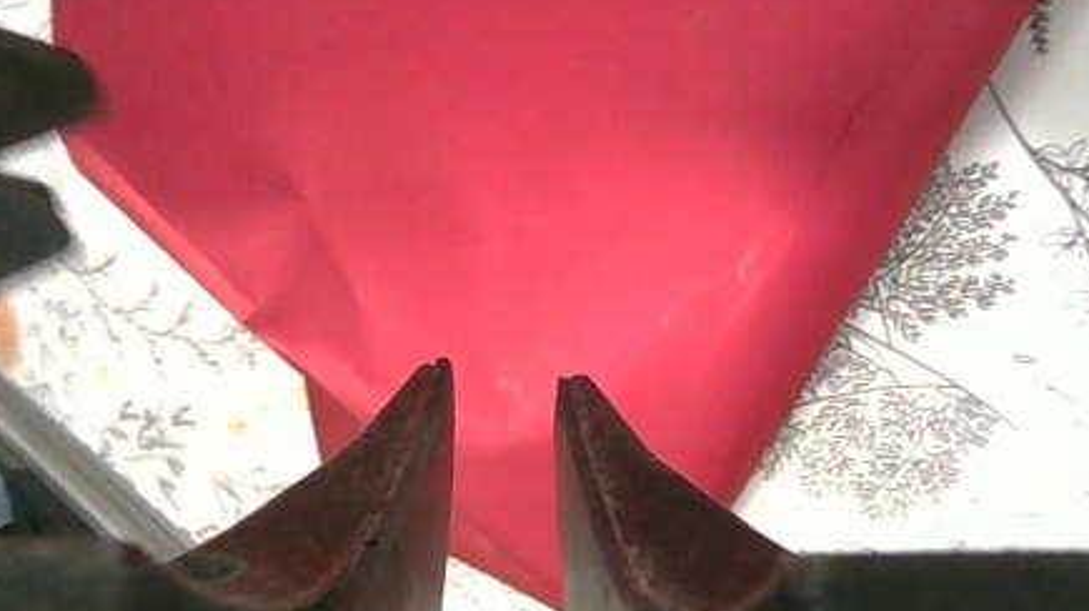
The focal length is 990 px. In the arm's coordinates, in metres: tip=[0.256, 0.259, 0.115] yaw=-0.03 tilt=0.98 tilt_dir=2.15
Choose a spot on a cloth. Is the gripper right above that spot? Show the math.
Cloth: at (544, 26)
Spot straight below the gripper: (741, 325)
Offset right in the picture ~ -0.041 m
Offset up in the picture ~ 0.063 m
Picture right, in the arm's axes = (cos(yaw), sin(yaw)) = (cos(-0.03), sin(-0.03)) = (1.000, -0.030)
Picture up, in the arm's axes = (-sin(yaw), cos(yaw)) = (0.030, 1.000)
Move = offset right * picture right + offset up * picture up = -0.041 * (1.000, -0.030) + 0.063 * (0.030, 1.000) = (-0.039, 0.064) m
Goal = tip + move = (0.256, 0.259) + (-0.039, 0.064) = (0.217, 0.323) m
Length of the move = sqrt((-0.039)**2 + 0.064**2) = 0.075 m
Lined up (within 0.02 m)? 0.075 >= 0.02, so no
